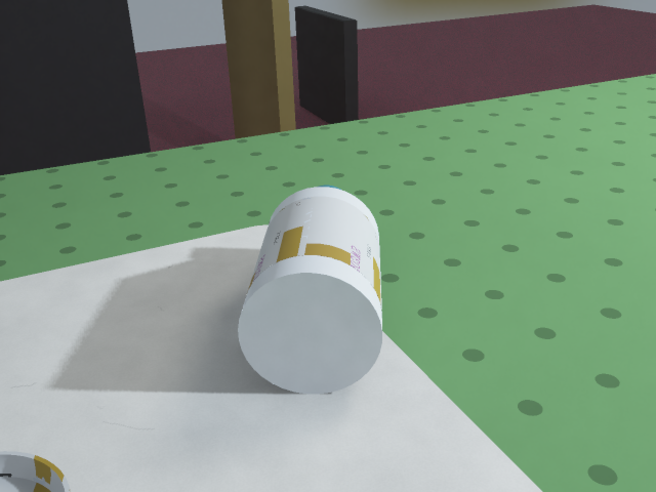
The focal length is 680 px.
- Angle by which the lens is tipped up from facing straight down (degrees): 64°
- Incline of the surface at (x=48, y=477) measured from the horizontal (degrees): 73°
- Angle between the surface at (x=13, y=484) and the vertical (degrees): 90°
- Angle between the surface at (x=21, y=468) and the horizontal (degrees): 69°
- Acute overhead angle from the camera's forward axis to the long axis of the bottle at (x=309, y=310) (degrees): 4°
